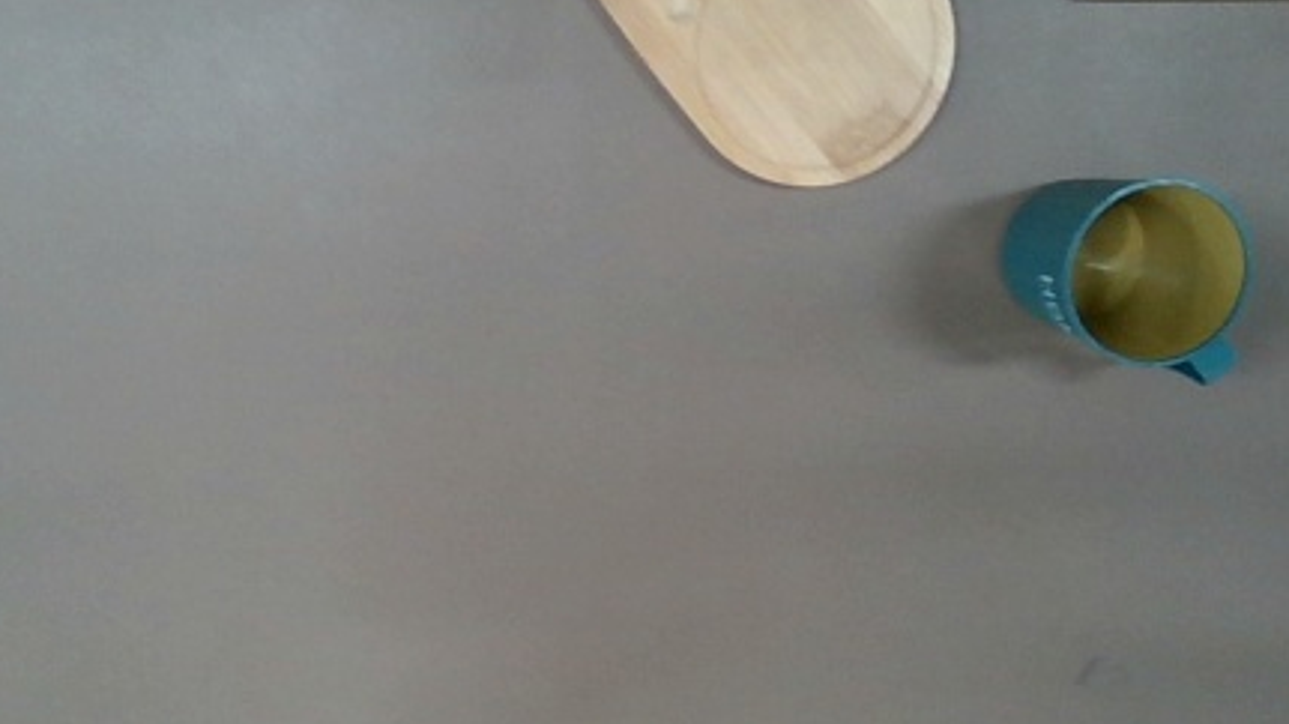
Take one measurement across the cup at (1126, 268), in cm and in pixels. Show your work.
Real size: about 11.2 cm
Endpoints: (1002, 245), (1246, 291)
Size in pixels = sqrt((1246 - 1002)^2 + (291 - 245)^2) = 248 px
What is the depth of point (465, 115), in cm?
60.2
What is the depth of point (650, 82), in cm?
59.5
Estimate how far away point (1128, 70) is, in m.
0.58
